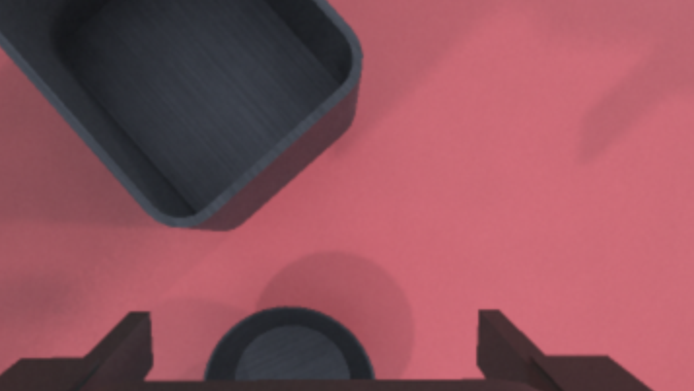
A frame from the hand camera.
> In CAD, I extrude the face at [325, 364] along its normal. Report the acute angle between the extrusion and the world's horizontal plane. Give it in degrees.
90 deg
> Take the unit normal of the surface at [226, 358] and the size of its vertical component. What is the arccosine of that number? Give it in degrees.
62 deg
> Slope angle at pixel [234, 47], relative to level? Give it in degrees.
0 deg
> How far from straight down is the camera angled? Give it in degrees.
5 deg
